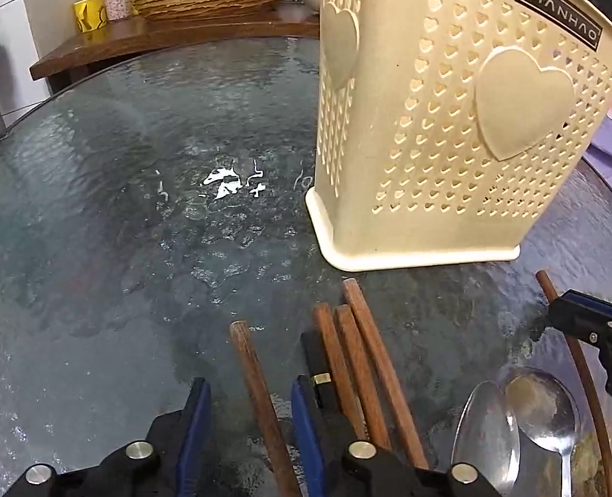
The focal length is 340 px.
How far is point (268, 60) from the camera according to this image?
0.391m

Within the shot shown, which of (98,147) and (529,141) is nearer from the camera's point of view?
(529,141)

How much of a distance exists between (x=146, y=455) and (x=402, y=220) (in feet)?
0.436

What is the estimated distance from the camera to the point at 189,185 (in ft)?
0.669

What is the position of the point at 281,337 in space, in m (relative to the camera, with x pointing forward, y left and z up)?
(0.142, 0.010, -0.037)

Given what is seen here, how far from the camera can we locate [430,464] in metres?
0.110

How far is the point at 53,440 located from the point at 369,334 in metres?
0.141

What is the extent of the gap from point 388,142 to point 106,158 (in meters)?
0.210

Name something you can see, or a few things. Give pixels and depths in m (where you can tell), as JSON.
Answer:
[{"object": "round glass table", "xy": [42, 269]}, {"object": "cream perforated utensil holder", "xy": [450, 147], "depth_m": 0.119}]

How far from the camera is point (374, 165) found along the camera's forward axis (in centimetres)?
12.3

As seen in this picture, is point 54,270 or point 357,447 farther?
point 54,270

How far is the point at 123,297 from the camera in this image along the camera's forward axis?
5.72 inches

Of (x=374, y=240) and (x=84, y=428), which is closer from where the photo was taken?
(x=84, y=428)

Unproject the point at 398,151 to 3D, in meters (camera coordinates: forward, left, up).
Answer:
(0.119, -0.034, 0.036)

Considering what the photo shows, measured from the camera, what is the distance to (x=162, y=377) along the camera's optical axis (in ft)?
0.402

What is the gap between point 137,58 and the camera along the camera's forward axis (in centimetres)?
40.4

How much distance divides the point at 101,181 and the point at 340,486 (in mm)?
228

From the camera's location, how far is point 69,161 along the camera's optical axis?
0.725 ft
